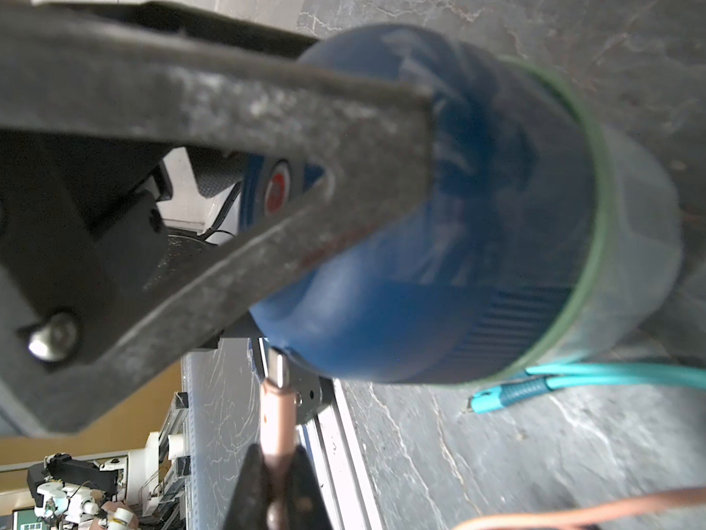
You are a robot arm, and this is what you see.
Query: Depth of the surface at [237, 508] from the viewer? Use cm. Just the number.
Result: 6.2
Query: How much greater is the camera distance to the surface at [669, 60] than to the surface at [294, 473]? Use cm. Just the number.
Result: 5.1
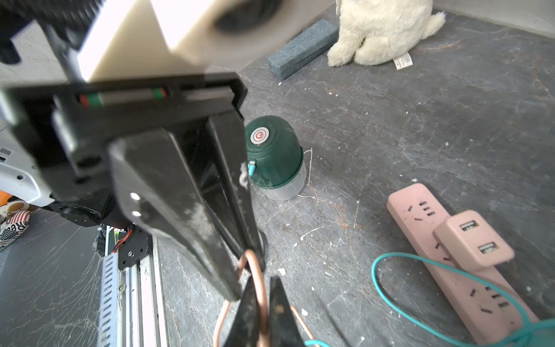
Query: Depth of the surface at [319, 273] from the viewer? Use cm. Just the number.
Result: 25.5
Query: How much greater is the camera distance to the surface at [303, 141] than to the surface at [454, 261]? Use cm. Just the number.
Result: 17.1
